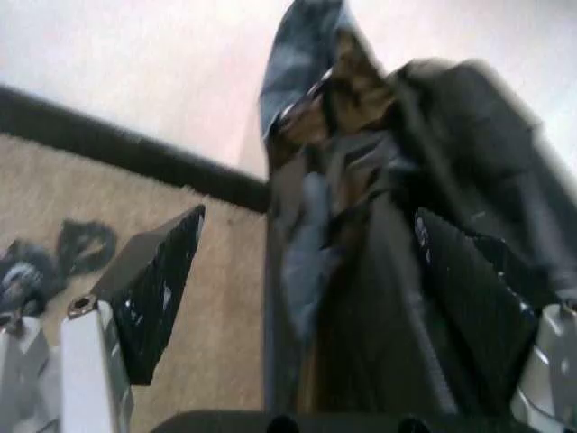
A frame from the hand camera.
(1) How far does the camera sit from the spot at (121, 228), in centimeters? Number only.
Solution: 38
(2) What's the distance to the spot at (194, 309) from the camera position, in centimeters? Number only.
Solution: 37
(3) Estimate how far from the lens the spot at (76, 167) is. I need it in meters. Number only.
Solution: 0.40
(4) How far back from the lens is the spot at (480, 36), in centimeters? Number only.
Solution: 35
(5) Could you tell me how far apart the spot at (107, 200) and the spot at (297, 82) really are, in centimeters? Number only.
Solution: 29
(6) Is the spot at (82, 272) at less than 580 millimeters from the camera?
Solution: Yes
